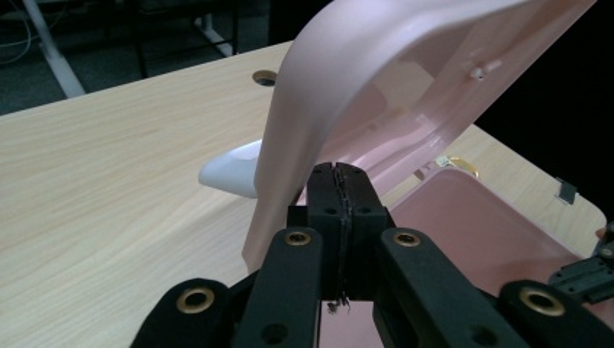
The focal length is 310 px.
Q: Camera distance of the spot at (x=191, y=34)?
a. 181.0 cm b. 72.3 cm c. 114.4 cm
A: a
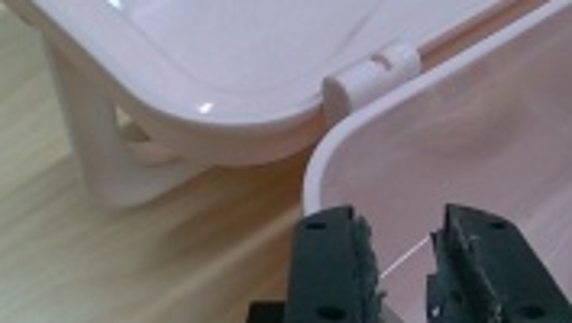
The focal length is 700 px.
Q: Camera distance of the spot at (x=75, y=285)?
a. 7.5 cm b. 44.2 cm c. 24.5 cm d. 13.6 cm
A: c
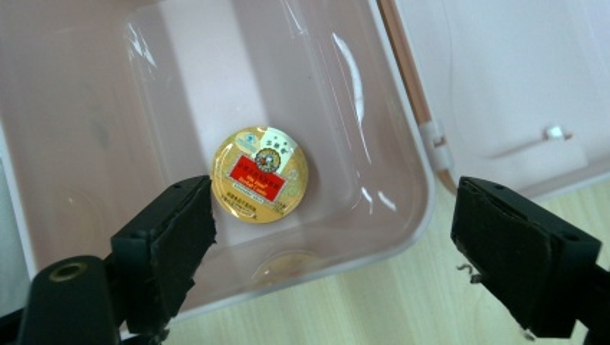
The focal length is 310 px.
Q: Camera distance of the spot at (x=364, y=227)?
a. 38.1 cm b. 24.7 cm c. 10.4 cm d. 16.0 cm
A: b
